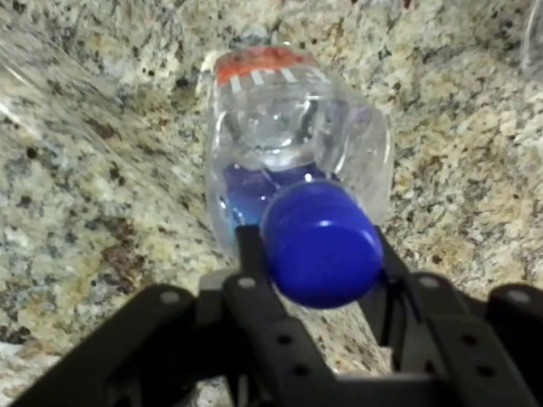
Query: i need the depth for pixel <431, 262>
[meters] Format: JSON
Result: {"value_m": 0.343}
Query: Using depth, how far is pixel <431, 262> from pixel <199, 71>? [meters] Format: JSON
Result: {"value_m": 0.186}
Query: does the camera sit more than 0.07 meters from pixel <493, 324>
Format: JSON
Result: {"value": true}
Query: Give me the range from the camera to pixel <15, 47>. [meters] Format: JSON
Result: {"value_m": 0.248}
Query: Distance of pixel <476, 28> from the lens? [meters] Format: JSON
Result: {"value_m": 0.291}
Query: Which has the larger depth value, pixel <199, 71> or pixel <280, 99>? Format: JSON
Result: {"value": "pixel <199, 71>"}
